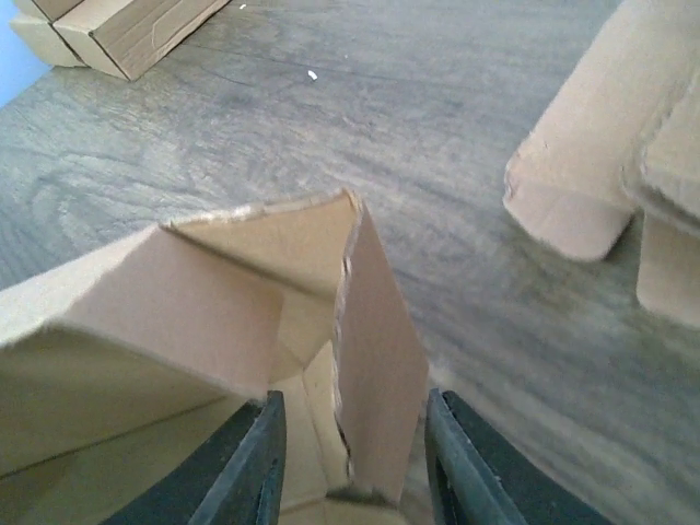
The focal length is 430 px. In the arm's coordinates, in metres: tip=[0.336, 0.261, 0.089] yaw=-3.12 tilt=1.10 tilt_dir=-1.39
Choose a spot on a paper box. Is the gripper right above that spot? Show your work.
Paper box: at (142, 341)
Going straight down, the gripper lands at: (361, 422)
Error right in the image ≈ -0.036 m
Error up in the image ≈ 0.010 m
Image right, in the arm's axes = (cos(yaw), sin(yaw)) = (cos(-3.12), sin(-3.12)) = (-1.000, -0.022)
Image up, in the arm's axes = (-sin(yaw), cos(yaw)) = (0.022, -1.000)
Move = error right · image right + error up · image up = -0.036 · (-1.000, -0.022) + 0.010 · (0.022, -1.000) = (0.036, -0.009) m
Target = tip + move = (0.336, 0.261) + (0.036, -0.009) = (0.372, 0.252) m
Length of the move = √(0.036² + (-0.009)²) = 0.037 m
Lined up (within 0.02 m)? 0.037 ≥ 0.02, so no
